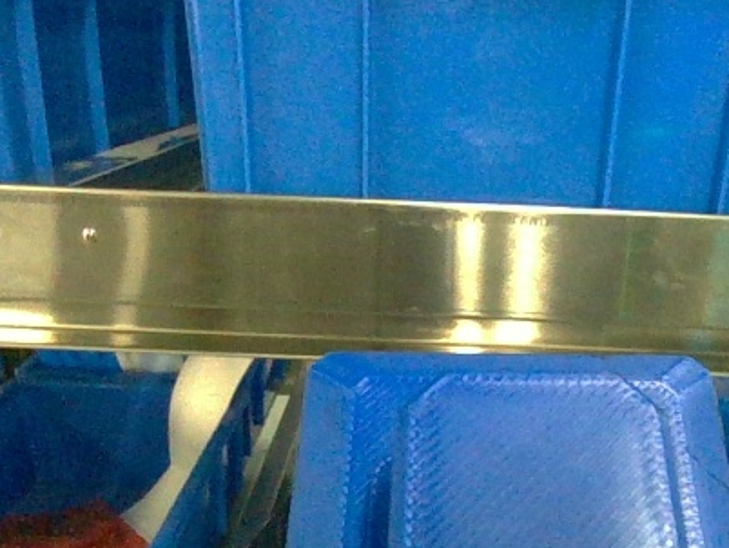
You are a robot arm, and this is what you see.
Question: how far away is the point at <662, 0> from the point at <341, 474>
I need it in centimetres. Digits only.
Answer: 37.9

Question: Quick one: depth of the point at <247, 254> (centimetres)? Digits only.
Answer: 38.5

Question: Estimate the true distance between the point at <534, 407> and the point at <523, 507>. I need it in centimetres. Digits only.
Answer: 1.0

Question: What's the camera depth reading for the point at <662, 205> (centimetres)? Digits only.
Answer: 40.8

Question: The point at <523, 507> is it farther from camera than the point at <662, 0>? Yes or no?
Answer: no

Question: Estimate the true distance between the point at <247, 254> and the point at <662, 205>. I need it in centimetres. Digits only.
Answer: 23.1

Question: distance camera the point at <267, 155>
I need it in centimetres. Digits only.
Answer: 41.9

